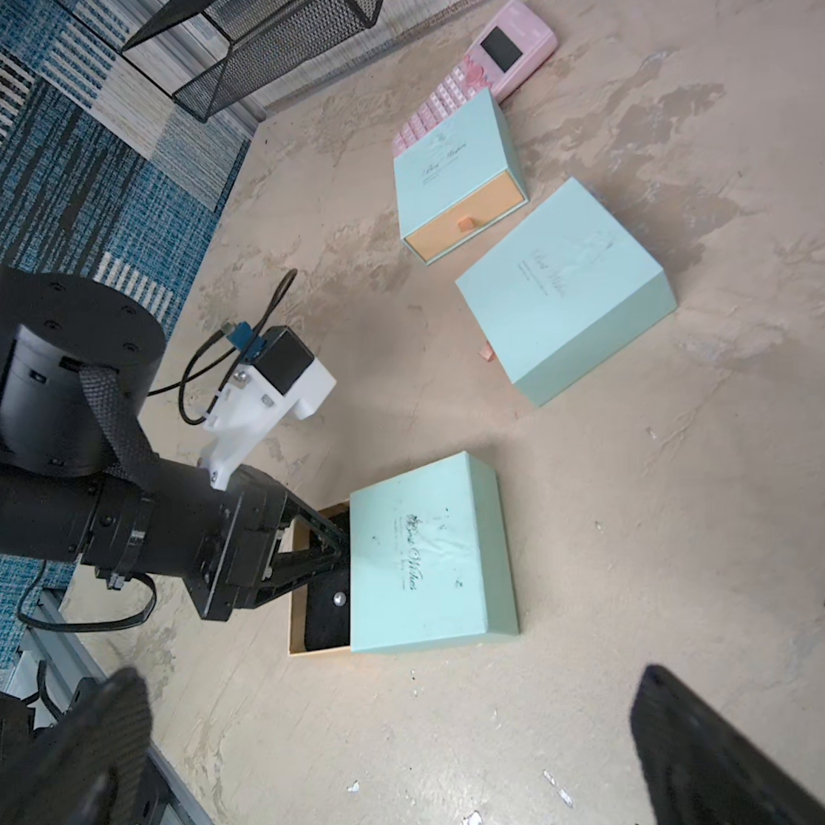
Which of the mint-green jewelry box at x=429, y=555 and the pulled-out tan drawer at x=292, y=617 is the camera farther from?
pulled-out tan drawer
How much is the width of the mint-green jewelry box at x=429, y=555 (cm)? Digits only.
9.8
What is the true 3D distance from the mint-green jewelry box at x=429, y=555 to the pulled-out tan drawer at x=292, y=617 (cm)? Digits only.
12.1
